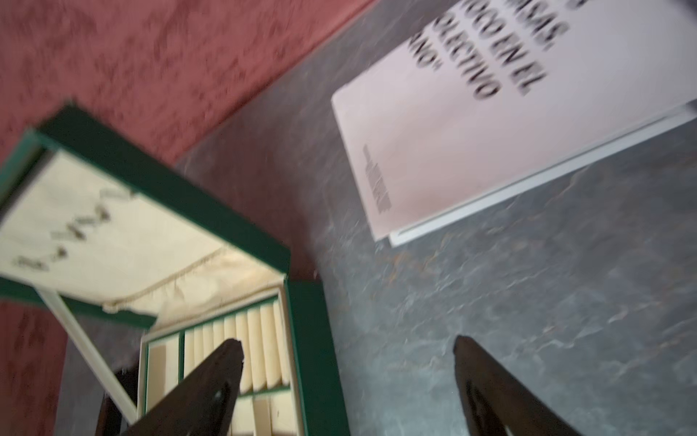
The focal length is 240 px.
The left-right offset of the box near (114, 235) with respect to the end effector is 18.7cm to the left.
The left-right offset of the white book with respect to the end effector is 12.6cm to the right.
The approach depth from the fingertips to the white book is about 12.9cm.
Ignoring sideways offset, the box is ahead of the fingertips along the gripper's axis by 10.5cm.
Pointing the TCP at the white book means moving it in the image up.
